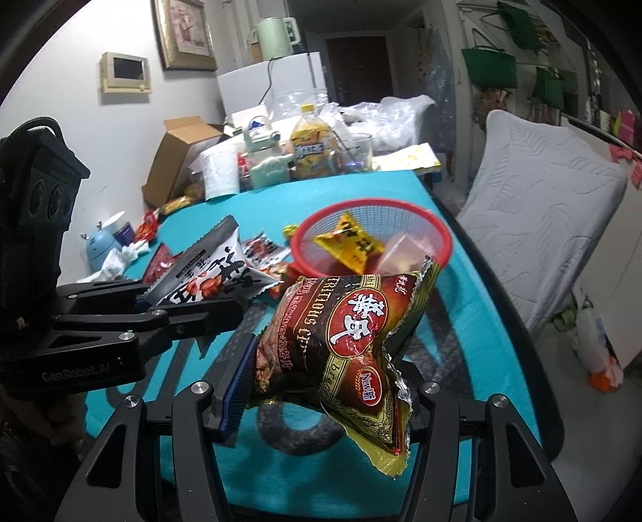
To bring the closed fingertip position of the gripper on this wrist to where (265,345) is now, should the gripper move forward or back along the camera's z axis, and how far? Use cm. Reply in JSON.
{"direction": "back", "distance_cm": 2.8}

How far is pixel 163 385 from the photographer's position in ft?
0.711

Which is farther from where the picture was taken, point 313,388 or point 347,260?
point 347,260

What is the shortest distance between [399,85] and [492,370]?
3988 millimetres

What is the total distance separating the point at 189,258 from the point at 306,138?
45.7 cm

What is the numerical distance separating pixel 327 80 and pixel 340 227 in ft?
12.750

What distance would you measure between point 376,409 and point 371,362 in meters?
0.015

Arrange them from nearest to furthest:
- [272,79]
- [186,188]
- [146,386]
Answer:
[146,386], [186,188], [272,79]

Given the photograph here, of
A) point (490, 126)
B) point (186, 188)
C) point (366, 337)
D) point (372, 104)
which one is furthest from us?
point (372, 104)

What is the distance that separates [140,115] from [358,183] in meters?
0.738

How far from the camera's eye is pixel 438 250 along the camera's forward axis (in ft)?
0.818

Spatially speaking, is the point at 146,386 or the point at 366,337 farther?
the point at 146,386

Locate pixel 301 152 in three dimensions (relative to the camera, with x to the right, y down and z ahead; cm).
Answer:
(-3.3, -27.7, 51.3)

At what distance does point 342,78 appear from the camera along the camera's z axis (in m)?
2.912

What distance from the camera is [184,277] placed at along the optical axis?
0.437 feet

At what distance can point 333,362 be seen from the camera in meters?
0.073

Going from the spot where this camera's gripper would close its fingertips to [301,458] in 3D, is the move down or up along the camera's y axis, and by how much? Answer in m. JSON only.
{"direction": "down", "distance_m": 0.102}

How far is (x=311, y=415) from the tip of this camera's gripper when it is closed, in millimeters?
93

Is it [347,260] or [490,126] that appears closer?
[347,260]

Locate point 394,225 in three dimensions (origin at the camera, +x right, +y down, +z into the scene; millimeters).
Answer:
(109, -68, 327)

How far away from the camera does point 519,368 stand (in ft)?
0.529

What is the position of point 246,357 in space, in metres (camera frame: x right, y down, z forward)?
(-0.028, 0.034, 0.094)

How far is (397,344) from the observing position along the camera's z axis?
83 millimetres

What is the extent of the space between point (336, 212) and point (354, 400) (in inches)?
11.40

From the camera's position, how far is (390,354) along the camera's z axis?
81 mm

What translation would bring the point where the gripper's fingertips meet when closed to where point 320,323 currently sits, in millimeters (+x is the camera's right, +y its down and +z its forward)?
(0, -20, -47)

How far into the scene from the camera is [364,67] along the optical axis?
273.4 centimetres
